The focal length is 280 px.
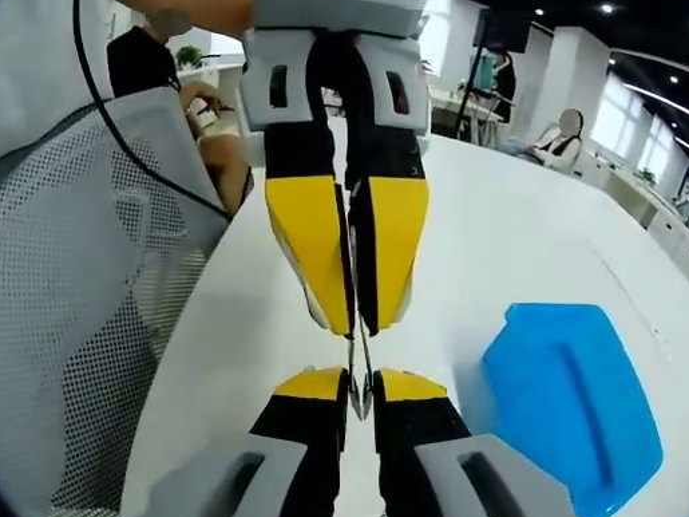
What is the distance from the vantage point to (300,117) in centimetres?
8.6

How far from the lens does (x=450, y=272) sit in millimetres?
270

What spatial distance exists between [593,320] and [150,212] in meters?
0.405

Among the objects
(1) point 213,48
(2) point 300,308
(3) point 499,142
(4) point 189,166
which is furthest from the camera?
(1) point 213,48

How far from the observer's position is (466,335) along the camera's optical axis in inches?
8.33

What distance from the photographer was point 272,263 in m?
0.247

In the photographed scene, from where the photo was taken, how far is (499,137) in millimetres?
2114

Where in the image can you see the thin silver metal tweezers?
(359,377)

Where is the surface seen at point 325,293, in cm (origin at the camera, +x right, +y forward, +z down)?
(-0.5, 7.8, 1.0)

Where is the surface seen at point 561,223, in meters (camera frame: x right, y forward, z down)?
(0.409, 0.420, -0.062)

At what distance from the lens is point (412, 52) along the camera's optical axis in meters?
0.104

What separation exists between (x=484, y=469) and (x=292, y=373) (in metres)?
0.144

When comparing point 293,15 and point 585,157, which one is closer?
point 293,15

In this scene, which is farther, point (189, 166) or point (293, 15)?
point (189, 166)

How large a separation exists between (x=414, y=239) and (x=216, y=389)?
152 millimetres

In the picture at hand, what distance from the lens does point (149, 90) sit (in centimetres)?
17.4

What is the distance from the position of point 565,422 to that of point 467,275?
0.580 ft

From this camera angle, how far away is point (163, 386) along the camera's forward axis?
5.63 inches
